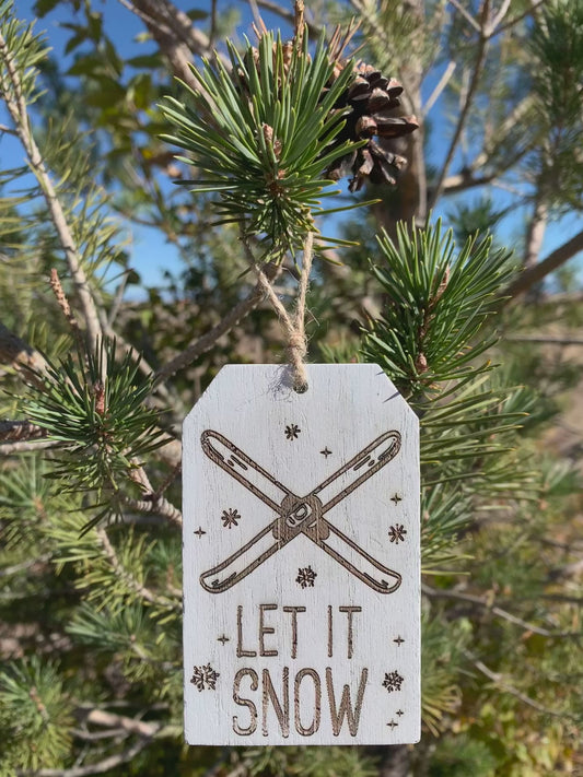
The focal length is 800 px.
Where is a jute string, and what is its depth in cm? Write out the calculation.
Pixel: (295, 319)
Endpoints: (298, 392), (309, 233)
Size in the image = sqrt((309 - 298)^2 + (392 - 233)^2) = 159 px
True size: about 5.3 cm
Distance = focal length * true size / size in the image = 800 * 5.3 / 159 = 26.7 cm
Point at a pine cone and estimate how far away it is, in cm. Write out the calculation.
Pixel: (370, 126)
Endpoints: (358, 190), (377, 70)
Size in the image = sqrt((377 - 358)^2 + (190 - 70)^2) = 121 px
True size: about 4.1 cm
Distance = focal length * true size / size in the image = 800 * 4.1 / 121 = 27.1 cm
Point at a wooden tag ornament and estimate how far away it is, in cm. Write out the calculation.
Pixel: (301, 561)
Endpoints: (304, 741), (307, 367)
Size in the image = sqrt((307 - 304)^2 + (741 - 367)^2) = 374 px
True size: about 12.5 cm
Distance = focal length * true size / size in the image = 800 * 12.5 / 374 = 26.7 cm
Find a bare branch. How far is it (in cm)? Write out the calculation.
Pixel: (496, 611)
Endpoints: (422, 585), (578, 637)
Size in the image = sqrt((578 - 422)^2 + (637 - 585)^2) = 164 px
True size: about 9.9 cm
Distance = focal length * true size / size in the image = 800 * 9.9 / 164 = 48.3 cm
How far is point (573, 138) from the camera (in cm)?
38.8
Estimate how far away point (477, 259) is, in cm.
25.0
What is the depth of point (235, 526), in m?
0.27
